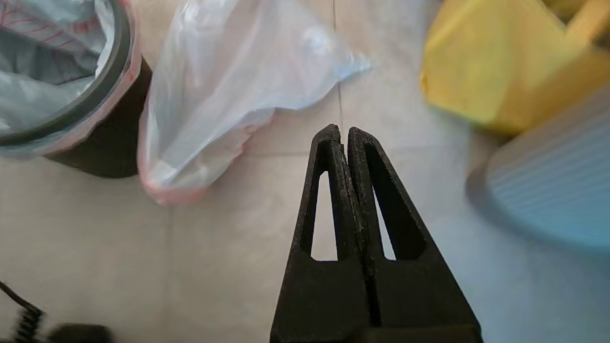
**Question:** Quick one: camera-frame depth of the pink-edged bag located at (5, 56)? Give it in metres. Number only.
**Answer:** 0.533

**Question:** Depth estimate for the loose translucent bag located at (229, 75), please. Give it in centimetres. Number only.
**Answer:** 55.2

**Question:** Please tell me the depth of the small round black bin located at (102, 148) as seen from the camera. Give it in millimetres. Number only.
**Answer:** 561

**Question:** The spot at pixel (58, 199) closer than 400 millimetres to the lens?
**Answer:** nope

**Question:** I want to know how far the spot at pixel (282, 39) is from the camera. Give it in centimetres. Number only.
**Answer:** 65.2

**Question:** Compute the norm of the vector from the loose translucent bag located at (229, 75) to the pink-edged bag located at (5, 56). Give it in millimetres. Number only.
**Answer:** 306

